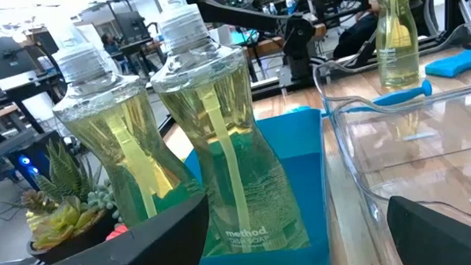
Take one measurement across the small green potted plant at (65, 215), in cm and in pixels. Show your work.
Physical span ≈ 12.2 cm
Edges: (43, 260), (90, 169)
Span in pixels = sqrt((90 - 43)^2 + (260 - 169)^2) = 102 px
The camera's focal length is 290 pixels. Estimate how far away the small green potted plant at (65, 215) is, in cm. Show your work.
Distance from the camera = focal length * physical span / span in pixels = 290 * 12.2 / 102 = 34.7 cm
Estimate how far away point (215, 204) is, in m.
0.22
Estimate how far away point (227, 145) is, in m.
0.19
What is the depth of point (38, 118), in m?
3.59
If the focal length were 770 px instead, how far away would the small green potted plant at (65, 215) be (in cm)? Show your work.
Distance from the camera = focal length * physical span / span in pixels = 770 * 12.2 / 102 = 92.1 cm
